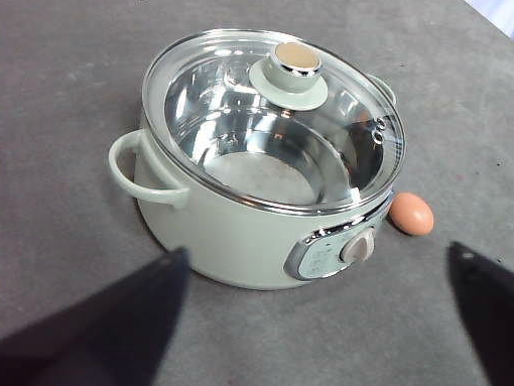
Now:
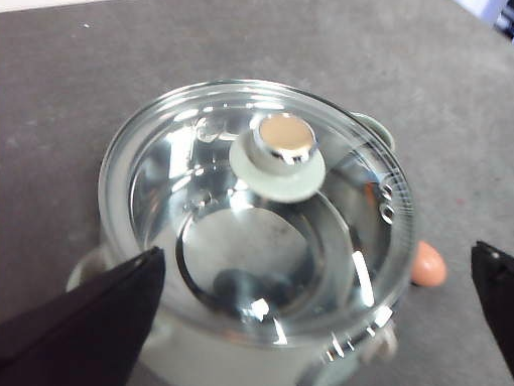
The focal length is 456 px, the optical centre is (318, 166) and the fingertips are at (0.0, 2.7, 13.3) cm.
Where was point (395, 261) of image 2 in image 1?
[383, 180]
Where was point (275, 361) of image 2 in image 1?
[268, 228]
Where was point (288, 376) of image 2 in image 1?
[278, 253]
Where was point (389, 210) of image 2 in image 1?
[379, 135]
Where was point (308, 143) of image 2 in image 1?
[315, 66]
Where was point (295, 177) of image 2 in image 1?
[301, 92]
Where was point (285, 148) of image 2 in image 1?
[294, 65]
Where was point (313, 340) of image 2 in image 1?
[301, 214]
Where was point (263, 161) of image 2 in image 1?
[275, 75]
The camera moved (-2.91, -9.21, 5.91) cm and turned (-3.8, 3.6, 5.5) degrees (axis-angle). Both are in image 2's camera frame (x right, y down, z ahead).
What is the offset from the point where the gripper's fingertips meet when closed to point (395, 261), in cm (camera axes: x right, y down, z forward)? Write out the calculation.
In image 1: (383, 180)
Lens distortion: small
Corrected for the turn = (383, 180) rotated by (3.8, -3.6, -5.5) degrees = (354, 145)
Disparity in y = 145 - 261 = -116 px
Pixels from centre = 145 - 166 = -21 px
Depth = (focal length * move down - pixels from centre * move ahead) / disparity = (456 * (-9.21) - (-21) * 5.91) / (-116) = (-4199.76 - (-124.11)) / (-116) = -4075.65 / (-116) = 35.1 cm
Right of the camera = (x - centre x) * depth / focal length = (395 - 318) * 35.1 / 456 = 5.9 cm
Down from the camera = (y - centre y) * depth / focal length = (261 - 166) * 35.1 / 456 = 7.3 cm
Offset = (right, down, depth) - fingertips = (5.9, 7.3, 35.1) - (0.0, 2.7, 13.3) = (5.9, 4.6, 21.8) cm
If I closed now, would that point be between the fingertips? no
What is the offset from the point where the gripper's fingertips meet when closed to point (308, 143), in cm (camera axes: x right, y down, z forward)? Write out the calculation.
In image 1: (315, 66)
Lens distortion: small
Corrected for the turn = (315, 66) rotated by (3.8, -3.6, -5.5) degrees = (275, 36)
Disparity in y = 36 - 143 = -107 px
Pixels from centre = 36 - 166 = -130 px
Depth = (focal length * move down - pixels from centre * move ahead) / disparity = (456 * (-9.21) - (-130) * 5.91) / (-107) = (-4199.76 - (-768.3)) / (-107) = -3431.46 / (-107) = 32.1 cm
Right of the camera = (x - centre x) * depth / focal length = (308 - 318) * 32.1 / 456 = -0.7 cm
Down from the camera = (y - centre y) * depth / focal length = (143 - 166) * 32.1 / 456 = -1.6 cm
Offset = (right, down, depth) - fingertips = (-0.7, -1.6, 32.1) - (0.0, 2.7, 13.3) = (-0.7, -4.3, 18.8) cm
If I closed now, would that point be between the fingertips? no
